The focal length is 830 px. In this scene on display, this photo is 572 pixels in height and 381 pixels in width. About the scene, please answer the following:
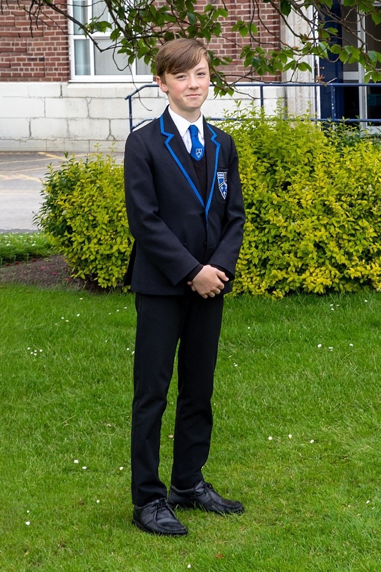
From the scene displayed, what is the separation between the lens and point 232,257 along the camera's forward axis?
3559 millimetres

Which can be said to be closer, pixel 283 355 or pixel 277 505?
pixel 277 505

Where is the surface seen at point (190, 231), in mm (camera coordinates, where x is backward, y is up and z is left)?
(-3510, 227, -1)

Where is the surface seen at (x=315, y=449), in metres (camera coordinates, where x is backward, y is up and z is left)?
(-4.54, -0.89, -0.68)

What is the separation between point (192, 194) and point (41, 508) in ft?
5.63

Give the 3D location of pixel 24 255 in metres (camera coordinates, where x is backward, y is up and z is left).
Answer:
(-9.88, 0.36, 1.96)

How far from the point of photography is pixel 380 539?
3504 millimetres

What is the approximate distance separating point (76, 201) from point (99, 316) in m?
1.26

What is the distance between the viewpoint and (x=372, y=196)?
283 inches

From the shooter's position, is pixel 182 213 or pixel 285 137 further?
pixel 285 137

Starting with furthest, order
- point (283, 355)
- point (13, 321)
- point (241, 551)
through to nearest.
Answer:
point (13, 321) → point (283, 355) → point (241, 551)

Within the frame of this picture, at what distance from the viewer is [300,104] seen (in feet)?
52.9

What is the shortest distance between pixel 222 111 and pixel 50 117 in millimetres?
4092

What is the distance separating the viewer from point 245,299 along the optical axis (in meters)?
7.25

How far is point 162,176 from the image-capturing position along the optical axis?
346 centimetres

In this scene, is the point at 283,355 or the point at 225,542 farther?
the point at 283,355

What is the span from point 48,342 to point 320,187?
2.66 metres

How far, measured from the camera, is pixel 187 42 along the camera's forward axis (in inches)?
135

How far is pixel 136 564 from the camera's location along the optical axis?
3.42 meters

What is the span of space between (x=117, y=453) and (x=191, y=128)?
202 centimetres

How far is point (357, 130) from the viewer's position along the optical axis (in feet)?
27.5

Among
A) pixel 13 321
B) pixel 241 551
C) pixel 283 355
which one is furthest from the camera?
pixel 13 321

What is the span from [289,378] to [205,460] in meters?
1.81
